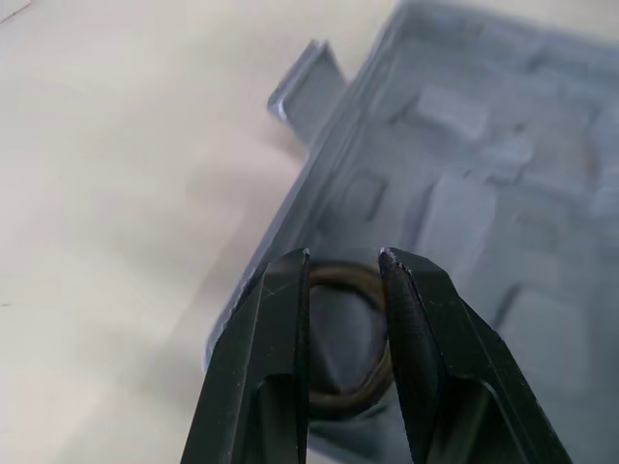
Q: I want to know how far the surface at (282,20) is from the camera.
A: 19.9 centimetres.
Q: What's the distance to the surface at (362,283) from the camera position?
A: 11.2 centimetres.
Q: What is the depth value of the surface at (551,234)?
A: 13.1 centimetres.
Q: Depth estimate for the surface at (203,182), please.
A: 13.9 centimetres.
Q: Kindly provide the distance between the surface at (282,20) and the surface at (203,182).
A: 11.3 centimetres.
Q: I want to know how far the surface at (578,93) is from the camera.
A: 17.1 centimetres.
